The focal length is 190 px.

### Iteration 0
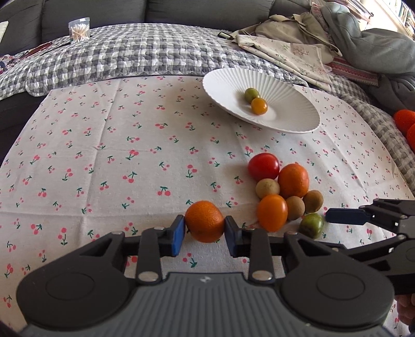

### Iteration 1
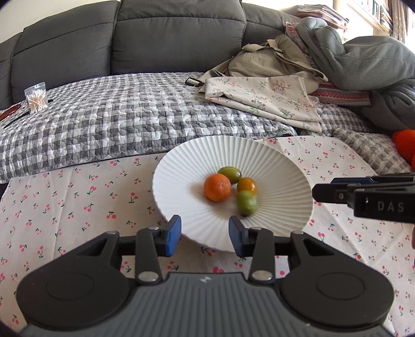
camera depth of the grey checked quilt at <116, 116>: 13.2 inches.
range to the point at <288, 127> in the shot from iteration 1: 16.0 inches.
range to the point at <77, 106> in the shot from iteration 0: 11.1 inches.
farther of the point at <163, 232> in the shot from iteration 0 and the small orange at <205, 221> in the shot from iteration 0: The small orange at <205, 221> in the shot from iteration 0.
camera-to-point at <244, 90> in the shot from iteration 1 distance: 19.7 inches.
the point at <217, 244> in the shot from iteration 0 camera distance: 6.8 inches.
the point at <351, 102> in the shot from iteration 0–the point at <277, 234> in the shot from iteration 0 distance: 20.6 inches.
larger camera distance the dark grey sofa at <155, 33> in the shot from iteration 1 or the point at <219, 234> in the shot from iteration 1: The dark grey sofa at <155, 33> in the shot from iteration 1.
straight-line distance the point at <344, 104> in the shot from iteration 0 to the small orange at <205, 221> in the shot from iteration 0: 21.2 inches.
